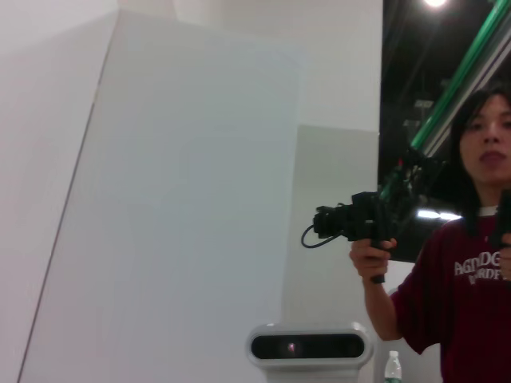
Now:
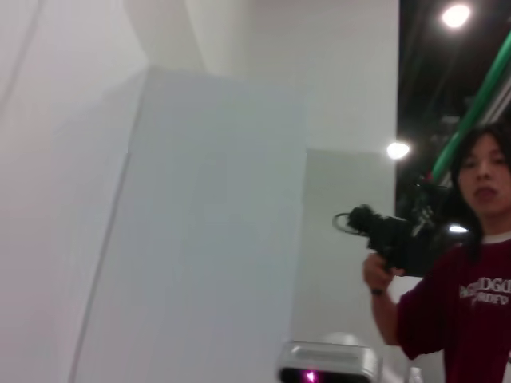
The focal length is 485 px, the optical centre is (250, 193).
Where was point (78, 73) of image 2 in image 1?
out of view
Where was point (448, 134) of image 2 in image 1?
[421, 119]
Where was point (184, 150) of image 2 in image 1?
[161, 108]
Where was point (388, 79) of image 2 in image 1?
[373, 52]
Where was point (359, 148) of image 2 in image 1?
[343, 123]
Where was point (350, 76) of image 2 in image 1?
[334, 48]
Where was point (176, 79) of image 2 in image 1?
[151, 27]
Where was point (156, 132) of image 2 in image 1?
[128, 87]
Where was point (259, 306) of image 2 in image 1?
[250, 287]
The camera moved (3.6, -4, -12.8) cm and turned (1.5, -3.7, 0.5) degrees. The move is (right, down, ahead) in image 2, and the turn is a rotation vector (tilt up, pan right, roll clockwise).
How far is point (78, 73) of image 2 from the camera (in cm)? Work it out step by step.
Match in image 1: out of view, so can't triangulate
Depth by eye ≈ 81.5 cm
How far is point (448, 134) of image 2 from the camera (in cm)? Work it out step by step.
Match in image 1: (421, 119)
Lens distortion: small
Corrected for the turn = (421, 119) rotated by (-1.5, 3.7, -0.5) degrees = (456, 129)
Shift in x = 456 - 448 = 8 px, too small to triangulate
Depth by eye ≈ 500.7 cm
